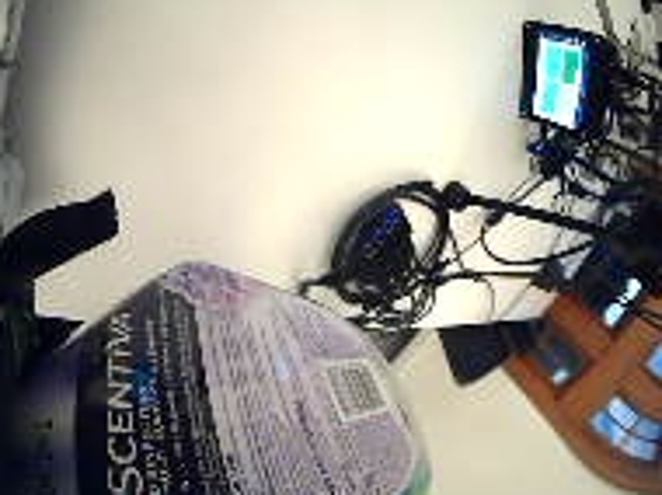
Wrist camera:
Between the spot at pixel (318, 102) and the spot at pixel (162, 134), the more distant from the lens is the spot at pixel (318, 102).
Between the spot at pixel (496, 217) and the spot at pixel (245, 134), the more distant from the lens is the spot at pixel (496, 217).
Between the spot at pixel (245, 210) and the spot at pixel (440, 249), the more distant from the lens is the spot at pixel (440, 249).
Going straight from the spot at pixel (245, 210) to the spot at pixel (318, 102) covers 4 inches.
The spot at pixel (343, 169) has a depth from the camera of 9 inches.
